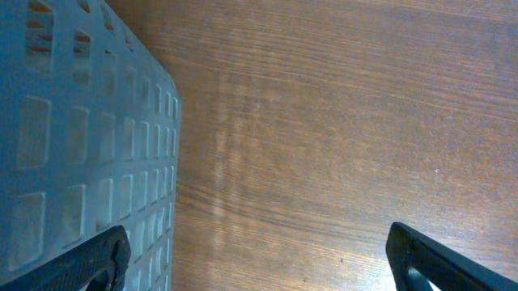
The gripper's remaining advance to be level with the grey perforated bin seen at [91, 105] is 0.05 m.
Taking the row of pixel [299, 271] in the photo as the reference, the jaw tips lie above it.
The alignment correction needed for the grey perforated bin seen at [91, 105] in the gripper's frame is 0.08 m left and 0.03 m up.
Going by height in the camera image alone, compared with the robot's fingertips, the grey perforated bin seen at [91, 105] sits higher.
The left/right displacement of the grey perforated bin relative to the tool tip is 0.08 m left.
